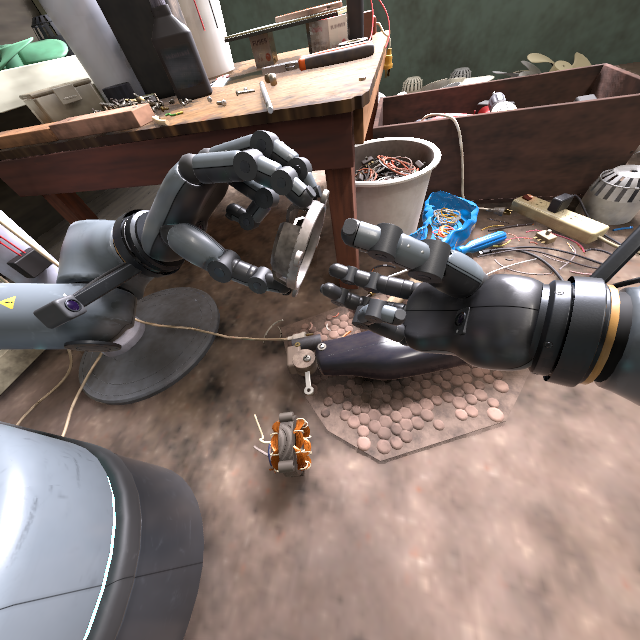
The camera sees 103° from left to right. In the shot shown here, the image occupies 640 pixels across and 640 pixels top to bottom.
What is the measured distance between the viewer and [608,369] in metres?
0.131

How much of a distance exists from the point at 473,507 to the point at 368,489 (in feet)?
0.403

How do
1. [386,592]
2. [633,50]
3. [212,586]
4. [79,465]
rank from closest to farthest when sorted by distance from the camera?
[79,465], [386,592], [212,586], [633,50]

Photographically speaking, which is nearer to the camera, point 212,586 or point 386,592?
point 386,592

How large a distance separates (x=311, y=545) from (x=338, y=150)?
1.624ft

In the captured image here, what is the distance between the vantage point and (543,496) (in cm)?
29.7

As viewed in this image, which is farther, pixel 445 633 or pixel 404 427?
pixel 404 427

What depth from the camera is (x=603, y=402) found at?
348 mm

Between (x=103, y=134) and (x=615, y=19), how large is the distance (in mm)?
2085

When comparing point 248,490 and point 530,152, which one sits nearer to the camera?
point 248,490

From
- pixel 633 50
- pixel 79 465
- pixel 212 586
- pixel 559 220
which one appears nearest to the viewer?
pixel 79 465

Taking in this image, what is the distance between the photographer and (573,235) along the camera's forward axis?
0.543 meters

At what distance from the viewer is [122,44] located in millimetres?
478

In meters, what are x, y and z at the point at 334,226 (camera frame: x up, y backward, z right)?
(0.164, -0.445, 0.025)

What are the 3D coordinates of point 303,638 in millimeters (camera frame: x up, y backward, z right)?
(-326, -259, -17)

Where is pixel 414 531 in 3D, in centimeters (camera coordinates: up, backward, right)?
(-24.8, -29.6, 11.1)

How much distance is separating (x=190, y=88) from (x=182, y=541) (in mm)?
672

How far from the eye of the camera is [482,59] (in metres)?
1.292

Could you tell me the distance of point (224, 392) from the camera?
1.476ft

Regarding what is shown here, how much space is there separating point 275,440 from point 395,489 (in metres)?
0.166

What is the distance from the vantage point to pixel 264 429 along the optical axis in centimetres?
39.8

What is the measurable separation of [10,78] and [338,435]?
3.039 feet

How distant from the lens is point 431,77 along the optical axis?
1379 mm
